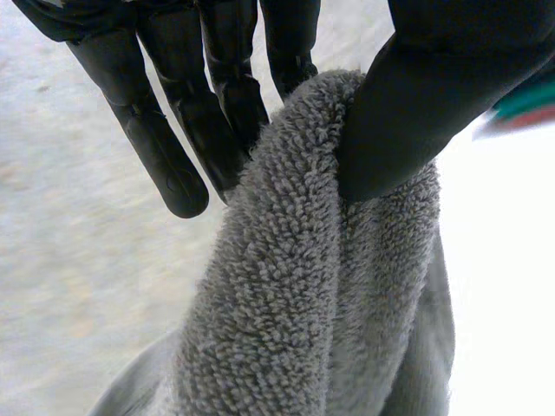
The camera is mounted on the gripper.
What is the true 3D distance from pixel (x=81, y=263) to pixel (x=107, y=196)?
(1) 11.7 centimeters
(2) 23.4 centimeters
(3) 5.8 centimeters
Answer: 1
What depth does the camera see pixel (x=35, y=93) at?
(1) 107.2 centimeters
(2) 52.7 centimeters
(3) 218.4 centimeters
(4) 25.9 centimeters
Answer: 2
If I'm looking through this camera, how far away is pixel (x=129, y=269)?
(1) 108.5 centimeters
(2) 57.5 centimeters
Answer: 2
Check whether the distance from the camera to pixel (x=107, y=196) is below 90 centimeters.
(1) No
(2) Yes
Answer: 2
